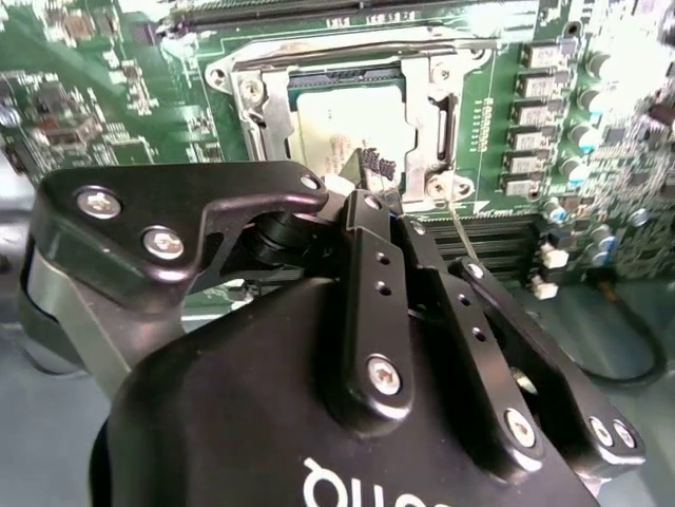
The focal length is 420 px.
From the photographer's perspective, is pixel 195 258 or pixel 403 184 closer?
pixel 195 258

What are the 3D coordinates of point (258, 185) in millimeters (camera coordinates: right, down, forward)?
(-19, -17, 105)

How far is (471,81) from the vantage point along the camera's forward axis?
15.6cm

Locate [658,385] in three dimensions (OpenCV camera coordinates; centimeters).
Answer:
(13.7, 5.6, 17.5)

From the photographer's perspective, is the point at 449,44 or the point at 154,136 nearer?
the point at 449,44

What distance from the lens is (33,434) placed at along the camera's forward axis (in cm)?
18.4

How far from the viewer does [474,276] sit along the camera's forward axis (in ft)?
0.407

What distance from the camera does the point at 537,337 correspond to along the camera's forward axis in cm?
11.0

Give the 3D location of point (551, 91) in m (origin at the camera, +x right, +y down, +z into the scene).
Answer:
(0.079, -0.059, 0.152)

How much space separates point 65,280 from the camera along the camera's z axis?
0.071m

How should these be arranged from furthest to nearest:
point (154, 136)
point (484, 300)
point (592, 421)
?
point (154, 136)
point (484, 300)
point (592, 421)

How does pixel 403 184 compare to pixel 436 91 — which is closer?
pixel 436 91

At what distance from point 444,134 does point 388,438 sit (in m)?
0.129

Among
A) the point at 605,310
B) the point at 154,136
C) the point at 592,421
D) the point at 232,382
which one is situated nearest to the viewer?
the point at 232,382

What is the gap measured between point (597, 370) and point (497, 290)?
9.8 cm

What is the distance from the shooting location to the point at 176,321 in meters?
0.076

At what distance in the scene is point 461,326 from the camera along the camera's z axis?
0.090m

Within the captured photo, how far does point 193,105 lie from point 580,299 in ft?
0.679

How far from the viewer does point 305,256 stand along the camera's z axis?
12.0 cm

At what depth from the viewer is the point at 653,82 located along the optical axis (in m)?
0.156

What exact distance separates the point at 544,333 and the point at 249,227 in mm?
86

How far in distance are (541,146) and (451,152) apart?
39mm

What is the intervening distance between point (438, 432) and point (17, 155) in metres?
0.198
